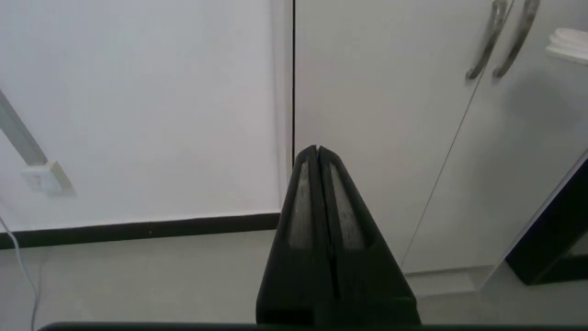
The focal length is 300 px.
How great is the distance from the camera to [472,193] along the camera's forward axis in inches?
16.02

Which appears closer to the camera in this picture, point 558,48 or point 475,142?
point 558,48

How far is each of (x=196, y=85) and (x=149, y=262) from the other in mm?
398

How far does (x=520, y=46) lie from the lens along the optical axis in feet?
0.898

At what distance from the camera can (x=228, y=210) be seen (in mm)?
649

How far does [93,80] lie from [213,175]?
0.248 metres

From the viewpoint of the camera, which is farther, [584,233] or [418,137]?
[584,233]

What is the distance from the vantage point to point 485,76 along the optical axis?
0.962ft

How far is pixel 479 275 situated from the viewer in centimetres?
59.3

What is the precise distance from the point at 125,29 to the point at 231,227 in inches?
16.75

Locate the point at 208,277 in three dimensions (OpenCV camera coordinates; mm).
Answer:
(-175, 226, 616)

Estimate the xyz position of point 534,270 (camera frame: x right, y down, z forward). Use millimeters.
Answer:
(486, 208, 598)

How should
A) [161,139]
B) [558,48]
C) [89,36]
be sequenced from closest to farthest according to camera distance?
[558,48] → [89,36] → [161,139]

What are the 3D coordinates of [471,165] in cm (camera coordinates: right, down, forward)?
(22.2, -0.2, 37.2)

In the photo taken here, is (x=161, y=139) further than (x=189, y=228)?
No

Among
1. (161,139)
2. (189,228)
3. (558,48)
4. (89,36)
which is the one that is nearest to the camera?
(558,48)

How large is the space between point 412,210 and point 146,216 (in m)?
0.527

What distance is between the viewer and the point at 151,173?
1.868 ft

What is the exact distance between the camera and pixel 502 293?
61.5 cm

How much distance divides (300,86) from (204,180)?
0.385 metres

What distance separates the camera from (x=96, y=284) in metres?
0.601

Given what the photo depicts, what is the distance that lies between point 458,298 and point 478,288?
47mm

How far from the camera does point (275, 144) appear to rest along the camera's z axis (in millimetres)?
568
